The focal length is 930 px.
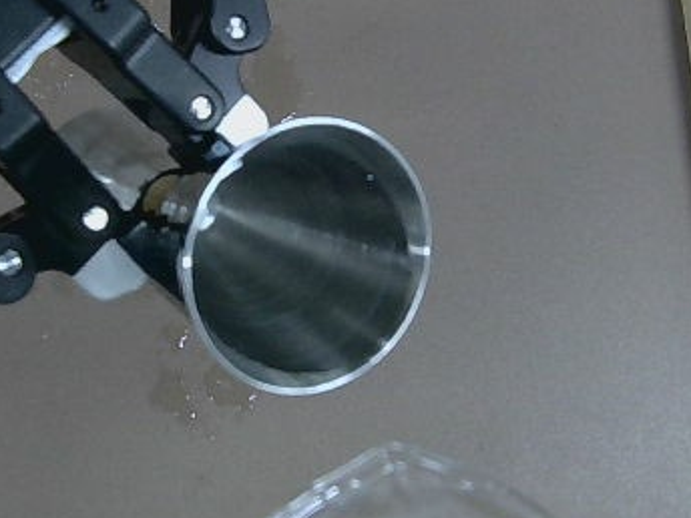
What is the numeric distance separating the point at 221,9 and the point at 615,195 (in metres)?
0.319

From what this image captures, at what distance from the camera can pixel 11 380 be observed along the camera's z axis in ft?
1.277

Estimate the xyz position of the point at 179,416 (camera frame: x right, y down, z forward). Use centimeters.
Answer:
(-7.2, 6.8, 40.7)

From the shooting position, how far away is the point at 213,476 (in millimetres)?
409

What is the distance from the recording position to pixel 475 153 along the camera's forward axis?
1.473 feet

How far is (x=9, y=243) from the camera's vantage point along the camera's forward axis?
0.593 feet

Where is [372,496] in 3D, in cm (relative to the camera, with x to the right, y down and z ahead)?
(1.2, 10.7, 42.6)

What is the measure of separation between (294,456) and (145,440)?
66 millimetres

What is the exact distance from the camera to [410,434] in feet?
1.423

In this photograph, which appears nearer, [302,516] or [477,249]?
[302,516]

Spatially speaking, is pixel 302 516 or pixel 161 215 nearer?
pixel 161 215

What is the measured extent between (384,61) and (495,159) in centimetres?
7.2

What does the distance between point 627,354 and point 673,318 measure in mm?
32

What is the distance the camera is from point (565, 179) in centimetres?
46.1

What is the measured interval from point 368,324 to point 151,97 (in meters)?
0.066

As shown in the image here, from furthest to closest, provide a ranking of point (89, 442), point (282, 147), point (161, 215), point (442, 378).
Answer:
1. point (442, 378)
2. point (89, 442)
3. point (161, 215)
4. point (282, 147)

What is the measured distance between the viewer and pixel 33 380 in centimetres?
39.1

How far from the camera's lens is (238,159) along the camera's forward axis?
6.04 inches

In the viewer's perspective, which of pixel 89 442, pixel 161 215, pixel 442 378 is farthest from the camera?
pixel 442 378

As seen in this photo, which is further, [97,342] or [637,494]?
[637,494]

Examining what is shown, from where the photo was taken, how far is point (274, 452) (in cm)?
41.7

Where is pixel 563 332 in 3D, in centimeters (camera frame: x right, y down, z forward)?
(10.5, 3.5, 45.6)

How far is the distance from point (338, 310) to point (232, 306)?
21mm
